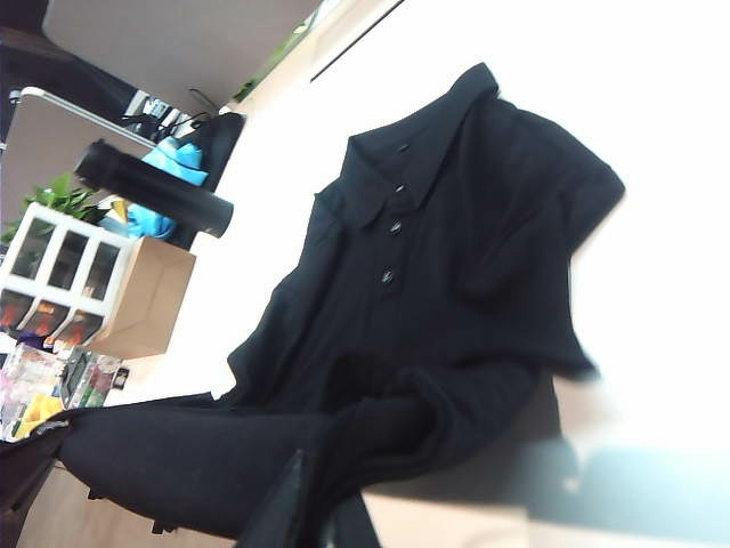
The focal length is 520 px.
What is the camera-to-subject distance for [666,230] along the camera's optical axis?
0.897 ft

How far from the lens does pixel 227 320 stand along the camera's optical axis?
69.7 cm

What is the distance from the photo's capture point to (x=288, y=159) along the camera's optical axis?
73.6cm

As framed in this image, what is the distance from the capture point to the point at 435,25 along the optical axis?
54.5 centimetres

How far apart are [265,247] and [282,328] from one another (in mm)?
208

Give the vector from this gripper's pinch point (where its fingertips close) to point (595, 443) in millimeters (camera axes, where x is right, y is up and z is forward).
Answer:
(123, -50, 169)

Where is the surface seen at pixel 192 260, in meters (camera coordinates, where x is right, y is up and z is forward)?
(-0.312, 0.020, 0.905)

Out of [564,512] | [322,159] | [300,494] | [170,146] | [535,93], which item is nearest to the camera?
[300,494]

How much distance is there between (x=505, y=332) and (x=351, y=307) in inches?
6.95

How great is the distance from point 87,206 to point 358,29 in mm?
651

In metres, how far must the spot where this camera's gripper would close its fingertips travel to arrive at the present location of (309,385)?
0.369

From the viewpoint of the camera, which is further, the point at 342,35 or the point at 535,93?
the point at 342,35

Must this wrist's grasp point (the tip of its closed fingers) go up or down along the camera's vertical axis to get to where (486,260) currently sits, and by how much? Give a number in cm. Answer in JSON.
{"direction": "up", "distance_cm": 4.5}

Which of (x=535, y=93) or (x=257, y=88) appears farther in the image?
(x=257, y=88)

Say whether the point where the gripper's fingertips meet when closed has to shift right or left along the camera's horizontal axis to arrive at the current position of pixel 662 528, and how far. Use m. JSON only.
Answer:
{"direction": "right", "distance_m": 0.138}

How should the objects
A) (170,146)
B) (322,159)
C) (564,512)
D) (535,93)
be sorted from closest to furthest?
(564,512) → (535,93) → (322,159) → (170,146)

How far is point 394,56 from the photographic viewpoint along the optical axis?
59.3 centimetres

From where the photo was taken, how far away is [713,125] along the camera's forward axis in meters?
0.274

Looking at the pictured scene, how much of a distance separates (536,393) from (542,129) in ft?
0.594

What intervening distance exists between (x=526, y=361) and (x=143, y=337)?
705 millimetres

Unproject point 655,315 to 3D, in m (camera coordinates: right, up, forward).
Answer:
(0.143, -0.022, 0.262)

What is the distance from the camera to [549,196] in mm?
331

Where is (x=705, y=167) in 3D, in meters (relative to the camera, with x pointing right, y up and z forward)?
(0.173, 0.054, 0.270)

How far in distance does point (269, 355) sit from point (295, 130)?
381 mm

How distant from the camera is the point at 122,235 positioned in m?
1.003

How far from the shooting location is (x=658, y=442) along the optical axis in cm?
24.3

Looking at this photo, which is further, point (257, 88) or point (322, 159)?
point (257, 88)
